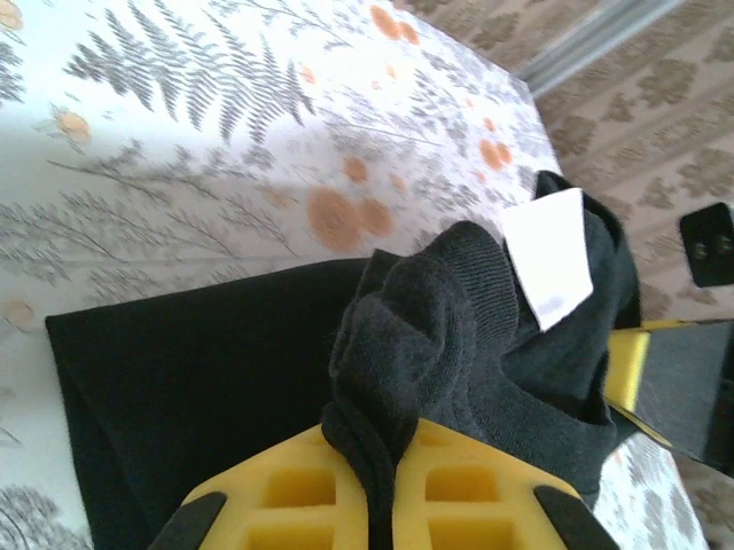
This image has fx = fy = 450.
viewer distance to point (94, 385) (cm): 17.3
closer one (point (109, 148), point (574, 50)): point (109, 148)
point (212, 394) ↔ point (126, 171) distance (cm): 11.6
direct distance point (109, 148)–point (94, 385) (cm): 11.4
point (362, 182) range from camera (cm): 33.8
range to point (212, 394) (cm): 19.8
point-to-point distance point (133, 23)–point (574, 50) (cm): 64.3
